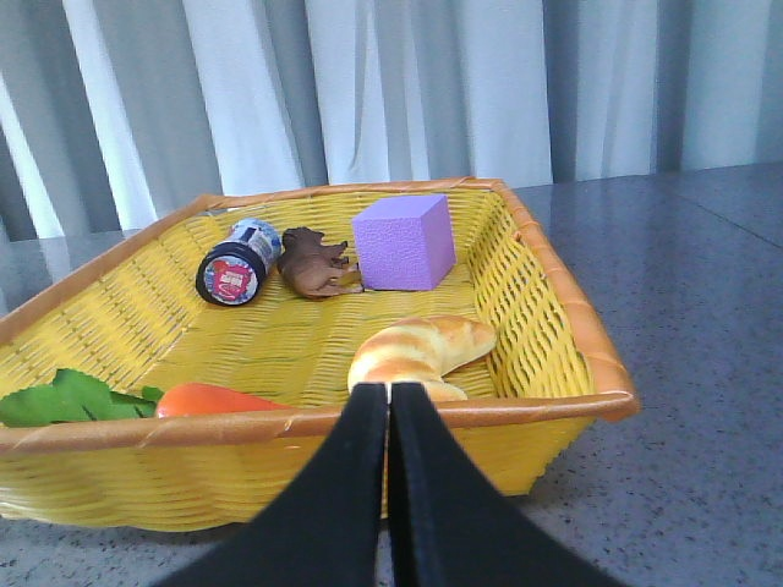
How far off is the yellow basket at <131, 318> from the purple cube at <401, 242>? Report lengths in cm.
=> Around 19.3 centimeters, point to point.
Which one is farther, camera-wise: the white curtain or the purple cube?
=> The more distant is the white curtain.
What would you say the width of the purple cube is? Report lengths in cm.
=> I'd say 8.2 centimeters.
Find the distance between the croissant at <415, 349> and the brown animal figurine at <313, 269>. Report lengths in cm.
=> I get 18.8 centimeters.
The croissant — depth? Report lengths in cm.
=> Looks like 30.4 centimeters.
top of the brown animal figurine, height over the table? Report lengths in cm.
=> It reaches 4.3 centimeters.
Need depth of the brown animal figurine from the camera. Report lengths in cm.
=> Approximately 47.2 centimeters.
